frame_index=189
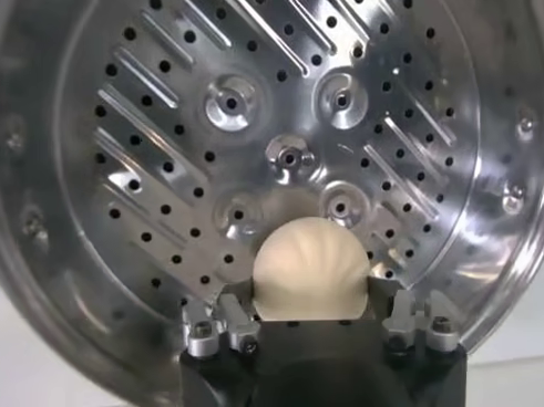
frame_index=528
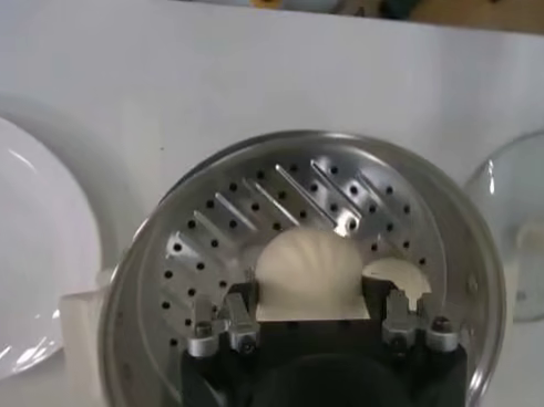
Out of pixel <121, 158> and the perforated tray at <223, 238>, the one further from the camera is pixel <121, 158>.
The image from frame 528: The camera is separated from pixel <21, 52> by 404 mm.
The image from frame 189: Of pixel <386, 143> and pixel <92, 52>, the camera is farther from pixel <386, 143>.
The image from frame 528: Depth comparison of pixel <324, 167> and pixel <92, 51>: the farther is pixel <92, 51>.
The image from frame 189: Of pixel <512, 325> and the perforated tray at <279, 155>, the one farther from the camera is pixel <512, 325>.
